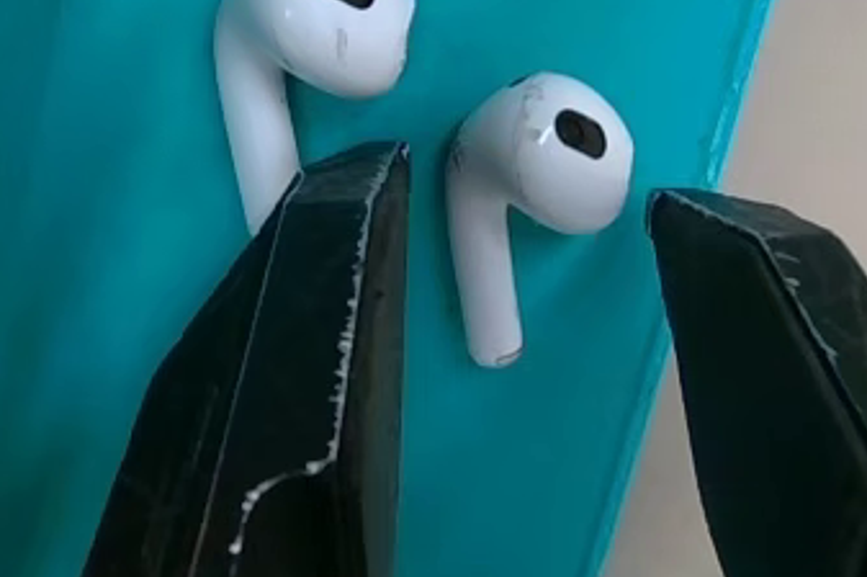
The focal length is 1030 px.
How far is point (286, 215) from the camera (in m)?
0.078
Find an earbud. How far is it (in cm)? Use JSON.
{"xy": [536, 155], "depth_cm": 9.4}
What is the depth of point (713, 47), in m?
0.107
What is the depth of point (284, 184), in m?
0.095
